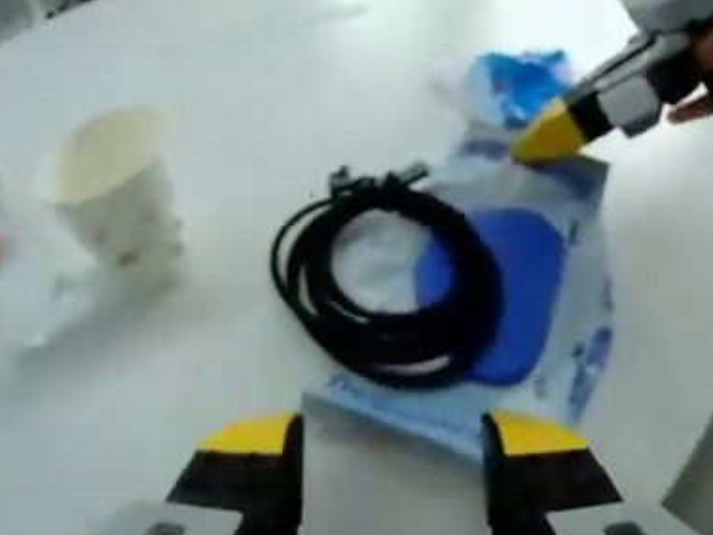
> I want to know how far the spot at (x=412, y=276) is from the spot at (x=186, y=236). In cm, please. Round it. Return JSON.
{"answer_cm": 13}
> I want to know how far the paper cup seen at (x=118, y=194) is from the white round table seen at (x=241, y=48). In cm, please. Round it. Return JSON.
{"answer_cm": 33}
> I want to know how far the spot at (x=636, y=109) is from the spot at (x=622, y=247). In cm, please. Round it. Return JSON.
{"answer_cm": 10}
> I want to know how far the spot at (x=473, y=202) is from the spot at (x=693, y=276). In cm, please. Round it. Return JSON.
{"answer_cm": 18}
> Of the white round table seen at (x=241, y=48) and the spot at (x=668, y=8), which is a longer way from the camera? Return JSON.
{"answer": "white round table seen at (x=241, y=48)"}
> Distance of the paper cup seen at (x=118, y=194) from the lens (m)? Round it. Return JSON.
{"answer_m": 0.14}
